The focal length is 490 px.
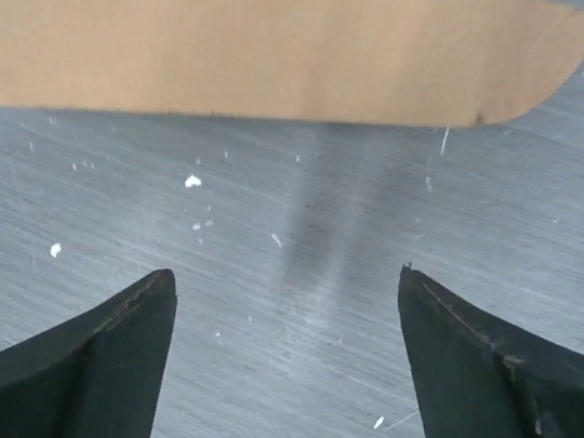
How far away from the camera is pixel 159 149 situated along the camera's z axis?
1.012 feet

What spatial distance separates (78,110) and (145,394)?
0.819ft

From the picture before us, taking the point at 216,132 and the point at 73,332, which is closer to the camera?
the point at 73,332

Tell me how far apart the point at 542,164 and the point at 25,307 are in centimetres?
33.6

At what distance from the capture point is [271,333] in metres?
0.30

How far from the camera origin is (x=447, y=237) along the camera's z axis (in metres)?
0.28

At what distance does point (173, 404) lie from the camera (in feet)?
1.02

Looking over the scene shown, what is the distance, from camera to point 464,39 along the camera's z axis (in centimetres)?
20.8

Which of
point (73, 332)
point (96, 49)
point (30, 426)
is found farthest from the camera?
point (96, 49)

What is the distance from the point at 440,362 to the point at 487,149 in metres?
0.20

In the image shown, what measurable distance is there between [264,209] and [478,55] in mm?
146

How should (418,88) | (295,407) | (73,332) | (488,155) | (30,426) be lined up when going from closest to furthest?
(30,426) → (73,332) → (418,88) → (488,155) → (295,407)

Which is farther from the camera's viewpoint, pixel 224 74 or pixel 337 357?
pixel 337 357

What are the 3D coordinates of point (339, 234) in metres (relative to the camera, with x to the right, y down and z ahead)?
(0.028, 0.009, 0.291)

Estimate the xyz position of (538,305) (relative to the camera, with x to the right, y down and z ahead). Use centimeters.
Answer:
(13.7, 4.8, 27.3)

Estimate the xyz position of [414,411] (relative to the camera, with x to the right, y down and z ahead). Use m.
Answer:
(0.072, 0.112, 0.287)

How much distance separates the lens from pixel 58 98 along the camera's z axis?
250 mm

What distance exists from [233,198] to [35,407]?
23.4 cm

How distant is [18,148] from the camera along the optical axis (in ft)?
1.07

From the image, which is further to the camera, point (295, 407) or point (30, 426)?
point (295, 407)

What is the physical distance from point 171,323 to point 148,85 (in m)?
0.14

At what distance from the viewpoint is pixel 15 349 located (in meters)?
0.09

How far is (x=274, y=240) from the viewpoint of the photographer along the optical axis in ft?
0.98
